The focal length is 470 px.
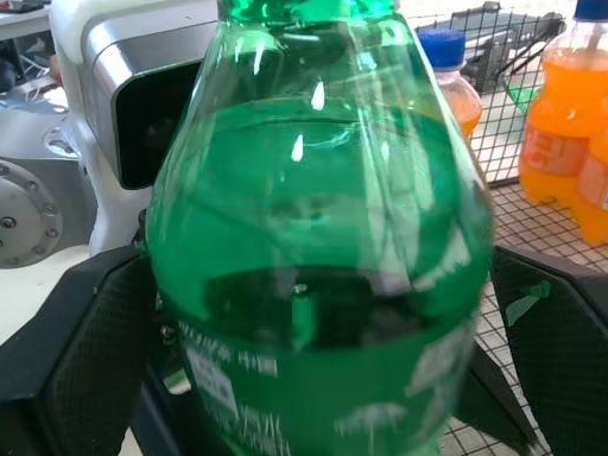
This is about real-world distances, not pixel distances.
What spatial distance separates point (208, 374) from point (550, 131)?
36.6cm

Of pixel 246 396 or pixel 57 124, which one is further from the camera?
pixel 57 124

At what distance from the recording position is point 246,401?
0.245 ft

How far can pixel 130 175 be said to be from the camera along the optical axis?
4.25 inches

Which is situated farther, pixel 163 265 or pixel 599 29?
pixel 599 29

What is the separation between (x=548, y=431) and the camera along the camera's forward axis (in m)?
0.077

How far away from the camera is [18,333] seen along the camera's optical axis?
0.061m

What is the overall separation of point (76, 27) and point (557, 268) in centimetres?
9.9

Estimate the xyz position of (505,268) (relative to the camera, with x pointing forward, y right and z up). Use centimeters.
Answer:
(9.0, 3.8, -0.8)

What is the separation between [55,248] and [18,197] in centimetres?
3.1

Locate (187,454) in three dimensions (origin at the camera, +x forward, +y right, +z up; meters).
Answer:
(0.101, -0.025, -0.049)

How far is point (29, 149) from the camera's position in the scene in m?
0.174

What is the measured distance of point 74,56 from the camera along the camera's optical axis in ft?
0.314

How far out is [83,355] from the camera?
0.061 metres

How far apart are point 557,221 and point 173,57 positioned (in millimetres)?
369

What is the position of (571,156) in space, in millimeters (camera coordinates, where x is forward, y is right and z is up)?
(363, 204, 55)

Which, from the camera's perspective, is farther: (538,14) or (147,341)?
(538,14)

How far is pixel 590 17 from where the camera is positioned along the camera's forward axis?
1.076 ft

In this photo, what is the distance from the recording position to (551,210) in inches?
15.53

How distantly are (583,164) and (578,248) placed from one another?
6.2 centimetres

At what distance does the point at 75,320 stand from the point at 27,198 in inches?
5.35

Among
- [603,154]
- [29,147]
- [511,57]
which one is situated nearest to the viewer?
[29,147]

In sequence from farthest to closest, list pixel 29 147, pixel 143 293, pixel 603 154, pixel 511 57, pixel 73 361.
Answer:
pixel 511 57, pixel 603 154, pixel 29 147, pixel 143 293, pixel 73 361
